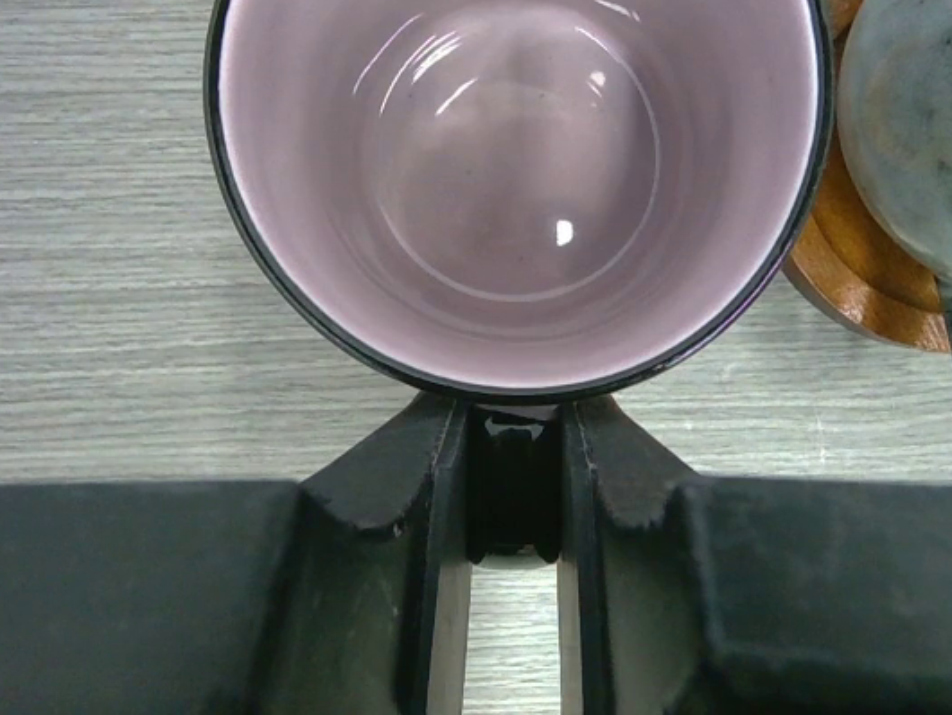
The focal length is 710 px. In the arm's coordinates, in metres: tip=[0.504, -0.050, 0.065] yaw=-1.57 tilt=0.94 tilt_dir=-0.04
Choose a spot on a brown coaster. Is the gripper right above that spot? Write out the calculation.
Brown coaster: pixel (846, 264)
Where the gripper would land: (510, 367)
Offset right in the picture ≈ 0.089 m
Offset up in the picture ≈ 0.026 m
Picture right, in the arm's axes = (cos(yaw), sin(yaw)) = (cos(-1.57), sin(-1.57)) = (0.001, -1.000)
Picture up, in the arm's axes = (-sin(yaw), cos(yaw)) = (1.000, 0.001)
Move = offset right · picture right + offset up · picture up = 0.089 · (0.001, -1.000) + 0.026 · (1.000, 0.001) = (0.026, -0.089) m
Target = tip + move = (0.504, -0.050) + (0.026, -0.089) = (0.530, -0.139) m
Distance to move = √(0.026² + (-0.089)²) = 0.093 m
Lined up (within 0.02 m)? 0.093 ≥ 0.02, so no
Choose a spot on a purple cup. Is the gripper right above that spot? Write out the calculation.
Purple cup: pixel (518, 90)
Where the gripper would land: (510, 367)
Offset right in the picture ≈ 0.001 m
Offset up in the picture ≈ 0.061 m
Picture right, in the arm's axes = (cos(yaw), sin(yaw)) = (cos(-1.57), sin(-1.57)) = (0.001, -1.000)
Picture up, in the arm's axes = (-sin(yaw), cos(yaw)) = (1.000, 0.001)
Move = offset right · picture right + offset up · picture up = 0.001 · (0.001, -1.000) + 0.061 · (1.000, 0.001) = (0.061, -0.001) m
Target = tip + move = (0.504, -0.050) + (0.061, -0.001) = (0.565, -0.051) m
Distance to move = √(0.061² + (-0.001)²) = 0.061 m
Lined up (within 0.02 m)? 0.061 ≥ 0.02, so no
